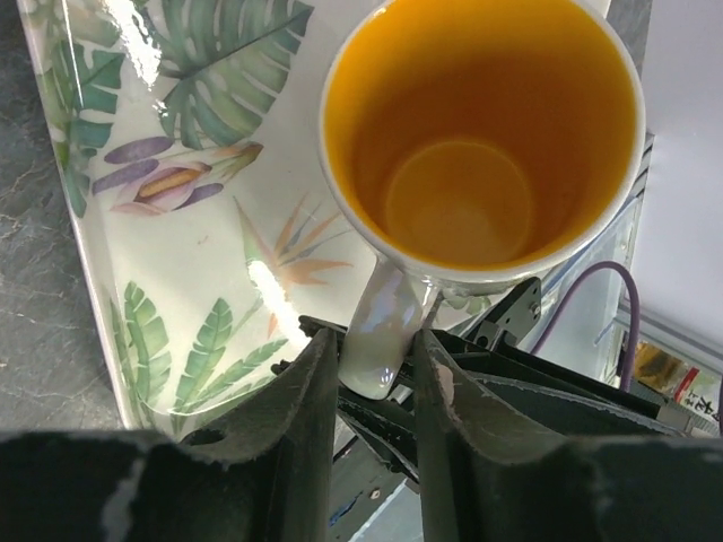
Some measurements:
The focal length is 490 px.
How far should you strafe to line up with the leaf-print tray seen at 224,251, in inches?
2.5 in to the left
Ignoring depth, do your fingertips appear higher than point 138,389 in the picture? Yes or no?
yes
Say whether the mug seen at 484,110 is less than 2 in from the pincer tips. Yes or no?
no
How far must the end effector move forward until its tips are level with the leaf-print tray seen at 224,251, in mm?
about 59 mm
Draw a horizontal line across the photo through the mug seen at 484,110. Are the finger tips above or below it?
below
